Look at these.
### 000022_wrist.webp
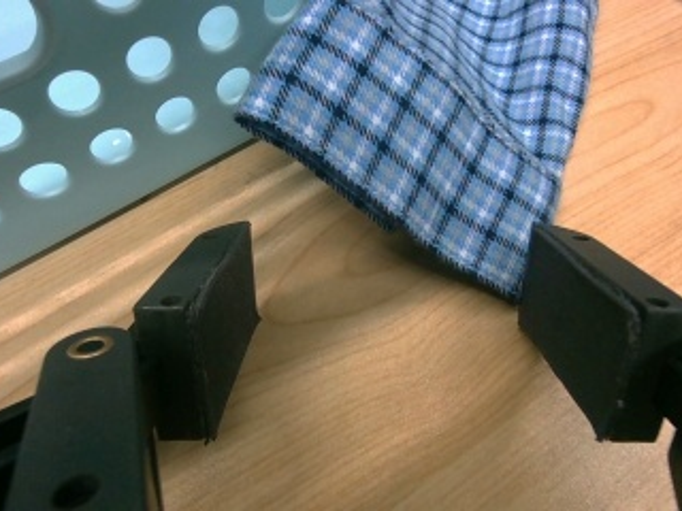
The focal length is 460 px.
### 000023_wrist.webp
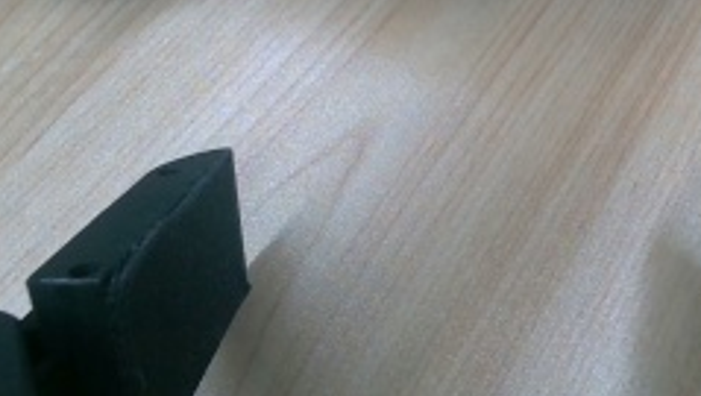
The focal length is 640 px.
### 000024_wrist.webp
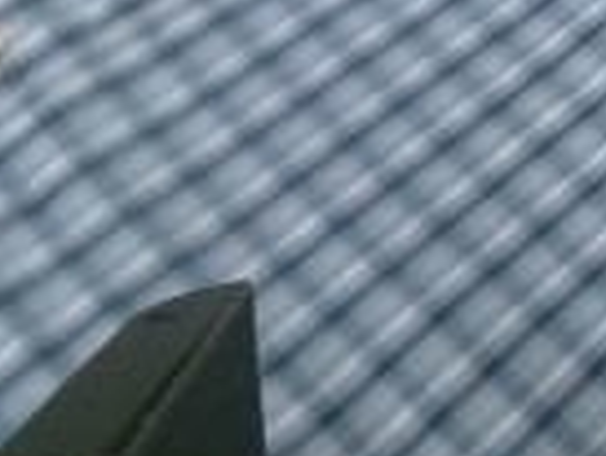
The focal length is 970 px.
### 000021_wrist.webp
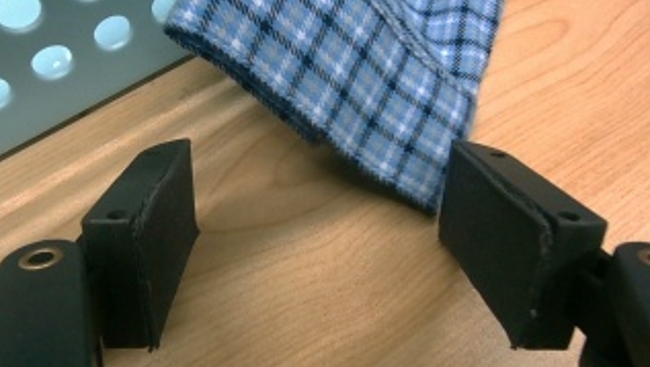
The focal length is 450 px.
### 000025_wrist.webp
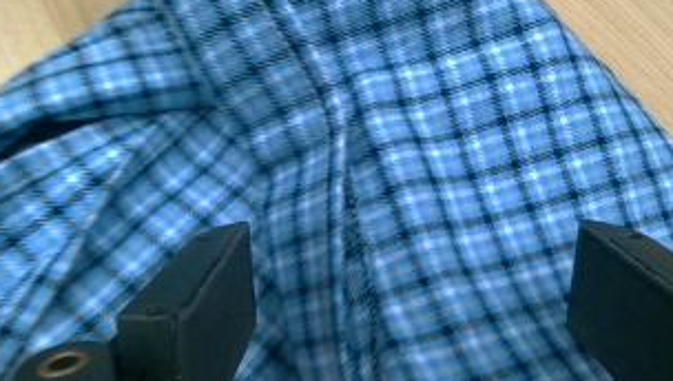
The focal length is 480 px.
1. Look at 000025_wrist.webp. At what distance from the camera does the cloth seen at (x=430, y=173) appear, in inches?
4.1 inches.
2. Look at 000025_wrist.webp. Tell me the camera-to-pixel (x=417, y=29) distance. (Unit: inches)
4.6 inches.
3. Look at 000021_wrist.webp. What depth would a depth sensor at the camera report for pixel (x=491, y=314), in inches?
4.2 inches.
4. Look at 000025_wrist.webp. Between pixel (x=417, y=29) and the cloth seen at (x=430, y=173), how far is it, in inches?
1.4 inches.
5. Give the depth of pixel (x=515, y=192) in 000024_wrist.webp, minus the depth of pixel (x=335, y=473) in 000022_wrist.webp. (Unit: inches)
2.1 inches.
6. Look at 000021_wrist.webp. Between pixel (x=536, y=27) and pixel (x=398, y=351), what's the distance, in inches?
4.3 inches.
